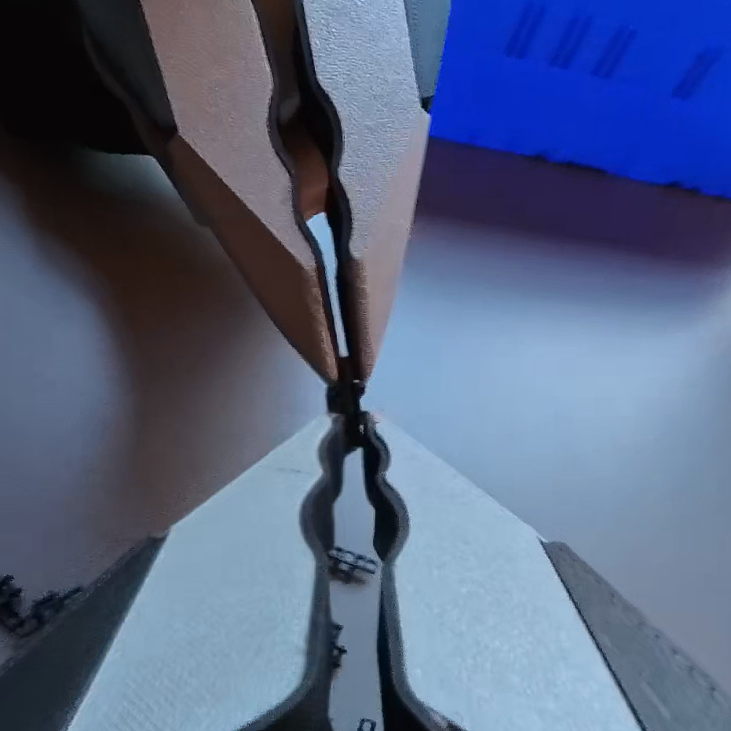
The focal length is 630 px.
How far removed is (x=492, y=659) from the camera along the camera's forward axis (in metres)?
0.07

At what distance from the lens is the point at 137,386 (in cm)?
23.1

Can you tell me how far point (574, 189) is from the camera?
38.3 cm

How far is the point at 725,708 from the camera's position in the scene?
0.214 ft

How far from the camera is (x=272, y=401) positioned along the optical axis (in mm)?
242

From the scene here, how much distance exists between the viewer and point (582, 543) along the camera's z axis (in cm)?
24.0

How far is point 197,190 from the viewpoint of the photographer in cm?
15.2

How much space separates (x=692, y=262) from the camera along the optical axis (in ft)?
1.22

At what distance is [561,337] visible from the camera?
1.008 ft

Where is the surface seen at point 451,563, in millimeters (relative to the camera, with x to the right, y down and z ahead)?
(13, 30, 88)

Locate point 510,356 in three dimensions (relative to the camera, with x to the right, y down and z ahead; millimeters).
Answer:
(66, 1, 291)

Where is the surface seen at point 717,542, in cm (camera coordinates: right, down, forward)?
(14.8, 7.7, 25.7)
